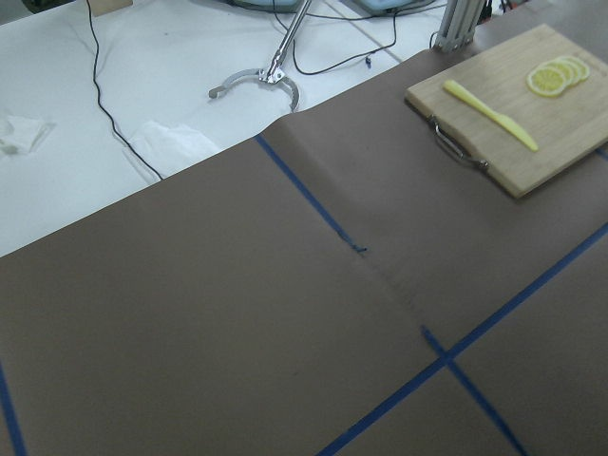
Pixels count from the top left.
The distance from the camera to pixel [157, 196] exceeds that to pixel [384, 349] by 0.10 metres.
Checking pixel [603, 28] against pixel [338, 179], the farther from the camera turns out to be pixel [603, 28].
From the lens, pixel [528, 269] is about 0.51 metres away.
